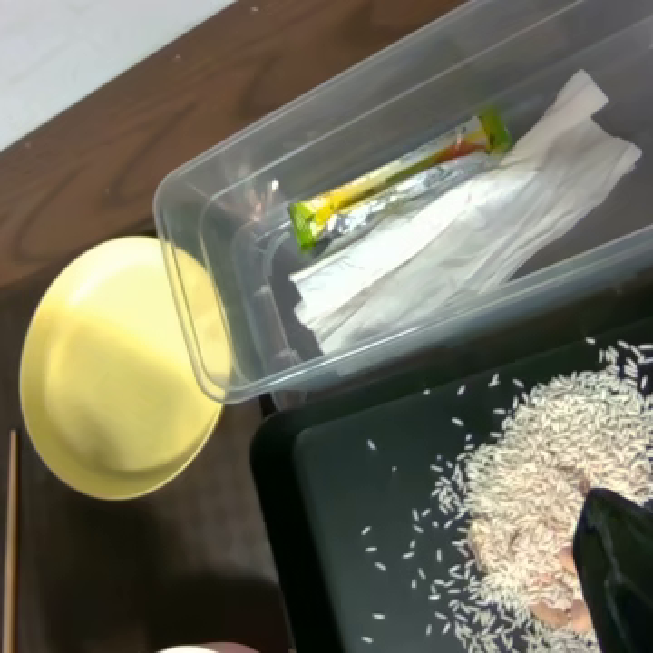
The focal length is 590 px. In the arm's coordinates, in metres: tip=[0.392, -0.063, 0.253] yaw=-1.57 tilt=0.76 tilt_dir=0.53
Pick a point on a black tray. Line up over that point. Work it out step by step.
Black tray: pixel (332, 490)
Going straight down, the gripper lands at: (478, 476)
Offset right in the picture: about -0.084 m
Offset up in the picture: about -0.010 m
Picture right, in the arm's axes = (cos(yaw), sin(yaw)) = (cos(-1.57), sin(-1.57)) = (0.001, -1.000)
Picture up, in the arm's axes = (-sin(yaw), cos(yaw)) = (1.000, 0.001)
Move = offset right * picture right + offset up * picture up = -0.084 * (0.001, -1.000) + (-0.010) * (1.000, 0.001) = (-0.010, 0.084) m
Goal = tip + move = (0.392, -0.063) + (-0.010, 0.084) = (0.382, 0.021) m
Length of the move = sqrt((-0.010)^2 + 0.084^2) = 0.085 m
Lined up before moving (within 0.02 m)? 0.085 >= 0.02, so no
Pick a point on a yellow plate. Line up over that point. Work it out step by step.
Yellow plate: pixel (120, 410)
Going straight down, the gripper lands at: (478, 476)
Offset right in the picture: about -0.247 m
Offset up in the picture: about 0.040 m
Picture right, in the arm's axes = (cos(yaw), sin(yaw)) = (cos(-1.57), sin(-1.57)) = (0.001, -1.000)
Picture up, in the arm's axes = (-sin(yaw), cos(yaw)) = (1.000, 0.001)
Move = offset right * picture right + offset up * picture up = -0.247 * (0.001, -1.000) + 0.040 * (1.000, 0.001) = (0.040, 0.247) m
Goal = tip + move = (0.392, -0.063) + (0.040, 0.247) = (0.432, 0.184) m
Length of the move = sqrt(0.040^2 + 0.247^2) = 0.250 m
Lined up before moving (within 0.02 m)? 0.250 >= 0.02, so no
